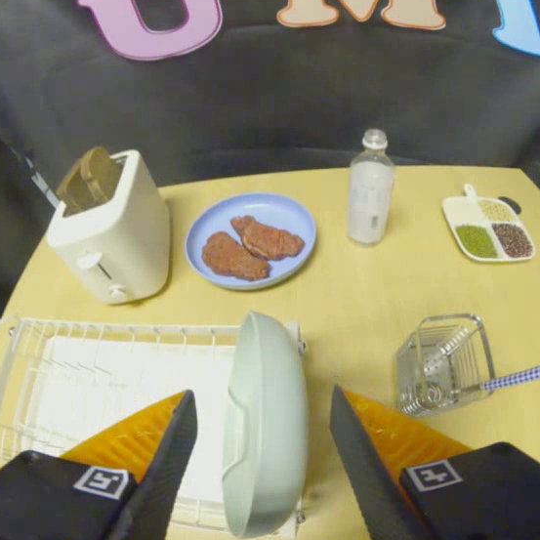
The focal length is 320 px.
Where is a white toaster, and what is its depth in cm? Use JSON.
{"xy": [108, 241], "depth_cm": 36.8}
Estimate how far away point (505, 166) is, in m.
0.609
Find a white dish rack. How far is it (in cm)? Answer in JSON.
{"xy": [91, 370], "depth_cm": 39.7}
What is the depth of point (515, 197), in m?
0.514
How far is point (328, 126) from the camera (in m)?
0.653
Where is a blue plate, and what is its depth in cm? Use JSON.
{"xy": [273, 209], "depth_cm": 54.8}
